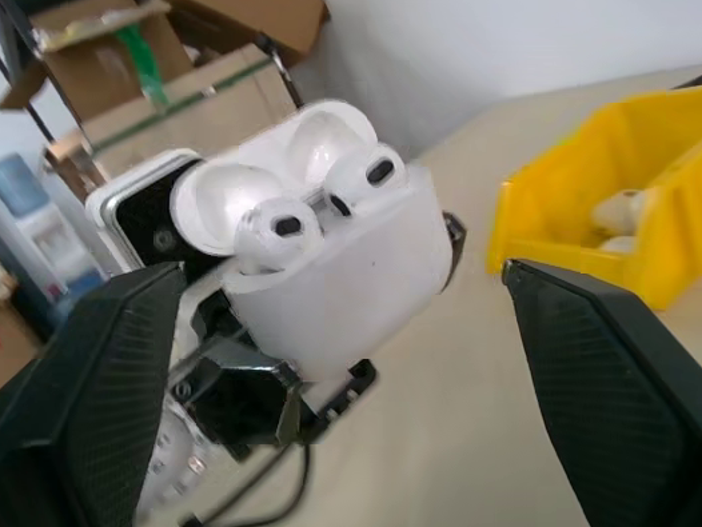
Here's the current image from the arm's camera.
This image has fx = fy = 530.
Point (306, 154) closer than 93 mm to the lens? No
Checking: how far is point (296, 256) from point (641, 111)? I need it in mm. 434 mm
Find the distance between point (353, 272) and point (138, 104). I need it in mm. 964 mm
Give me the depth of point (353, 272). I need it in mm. 121 mm
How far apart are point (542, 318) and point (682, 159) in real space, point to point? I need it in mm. 281 mm
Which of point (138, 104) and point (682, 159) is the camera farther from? Point (138, 104)
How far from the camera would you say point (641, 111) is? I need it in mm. 449 mm
